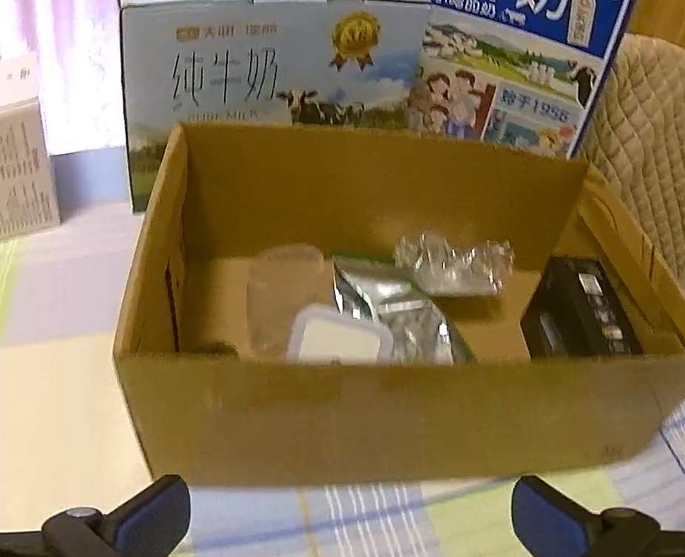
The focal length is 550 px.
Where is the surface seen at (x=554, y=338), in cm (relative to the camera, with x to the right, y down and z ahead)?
(15.5, 4.1, 38.3)

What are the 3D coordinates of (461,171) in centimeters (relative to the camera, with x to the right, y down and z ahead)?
(9.1, -8.4, 41.5)

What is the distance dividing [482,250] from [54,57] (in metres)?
1.235

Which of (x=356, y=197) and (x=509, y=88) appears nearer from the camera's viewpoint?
(x=356, y=197)

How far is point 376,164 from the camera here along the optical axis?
40.5cm

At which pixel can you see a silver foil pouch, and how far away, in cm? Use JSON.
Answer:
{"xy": [396, 315], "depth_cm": 37.8}

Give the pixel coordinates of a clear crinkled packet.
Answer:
(453, 264)

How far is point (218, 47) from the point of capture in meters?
0.409

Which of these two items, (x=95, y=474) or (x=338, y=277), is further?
(x=338, y=277)

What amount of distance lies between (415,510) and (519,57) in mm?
438

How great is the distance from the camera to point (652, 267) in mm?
338

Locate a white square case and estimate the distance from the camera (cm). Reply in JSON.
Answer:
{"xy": [340, 344], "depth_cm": 34.3}

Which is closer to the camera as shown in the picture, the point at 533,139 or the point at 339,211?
the point at 339,211

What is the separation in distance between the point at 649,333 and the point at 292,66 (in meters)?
0.351

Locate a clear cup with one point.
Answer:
(282,300)

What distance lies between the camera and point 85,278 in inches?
16.46

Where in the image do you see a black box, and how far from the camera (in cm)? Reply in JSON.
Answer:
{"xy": [577, 318], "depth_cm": 35.2}

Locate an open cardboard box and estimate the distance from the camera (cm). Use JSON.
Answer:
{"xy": [396, 412], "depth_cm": 26.1}

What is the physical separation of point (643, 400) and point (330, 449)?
18.6cm

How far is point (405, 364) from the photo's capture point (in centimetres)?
23.4

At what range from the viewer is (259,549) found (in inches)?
11.13

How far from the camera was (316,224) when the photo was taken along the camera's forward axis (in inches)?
17.26

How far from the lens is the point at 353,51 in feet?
1.513
